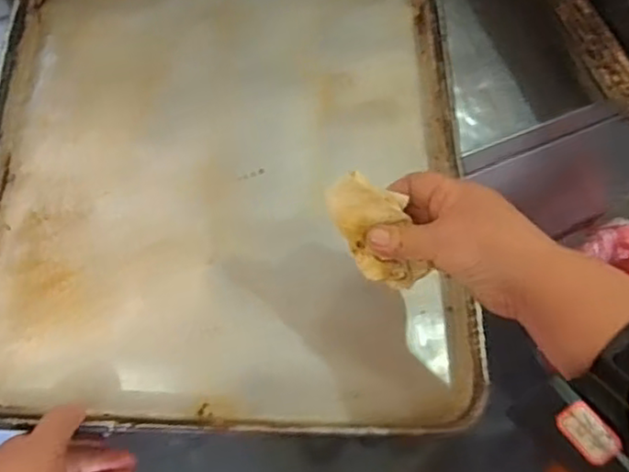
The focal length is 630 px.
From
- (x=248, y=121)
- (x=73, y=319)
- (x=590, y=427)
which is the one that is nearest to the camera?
(x=590, y=427)

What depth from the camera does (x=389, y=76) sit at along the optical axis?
0.604 metres

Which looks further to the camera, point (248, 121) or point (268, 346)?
point (248, 121)

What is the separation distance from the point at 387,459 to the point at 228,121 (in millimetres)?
878

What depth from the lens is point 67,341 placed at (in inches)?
18.90

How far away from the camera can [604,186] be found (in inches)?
49.08

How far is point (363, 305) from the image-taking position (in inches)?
20.42

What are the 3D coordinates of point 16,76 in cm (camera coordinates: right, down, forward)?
(-27.6, -14.7, 55.3)

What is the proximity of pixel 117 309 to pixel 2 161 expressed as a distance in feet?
0.564

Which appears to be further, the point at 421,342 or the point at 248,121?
the point at 248,121

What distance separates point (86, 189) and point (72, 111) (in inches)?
3.15

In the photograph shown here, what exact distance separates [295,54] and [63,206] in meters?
0.260

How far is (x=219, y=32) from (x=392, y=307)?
311 mm

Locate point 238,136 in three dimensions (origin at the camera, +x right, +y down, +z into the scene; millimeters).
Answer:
(-71, -91, 567)

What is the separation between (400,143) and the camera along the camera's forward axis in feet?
1.869

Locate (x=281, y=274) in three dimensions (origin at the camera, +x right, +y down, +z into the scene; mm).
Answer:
(-29, 30, 520)

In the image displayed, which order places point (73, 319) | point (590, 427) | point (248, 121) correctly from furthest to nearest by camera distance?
point (248, 121)
point (73, 319)
point (590, 427)

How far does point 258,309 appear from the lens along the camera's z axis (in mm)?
509

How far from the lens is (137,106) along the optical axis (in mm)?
561

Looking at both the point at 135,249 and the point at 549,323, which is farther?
the point at 135,249

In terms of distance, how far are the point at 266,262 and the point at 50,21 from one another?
0.329 m

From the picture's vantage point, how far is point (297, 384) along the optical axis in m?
0.495

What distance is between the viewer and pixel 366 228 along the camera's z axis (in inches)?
16.89
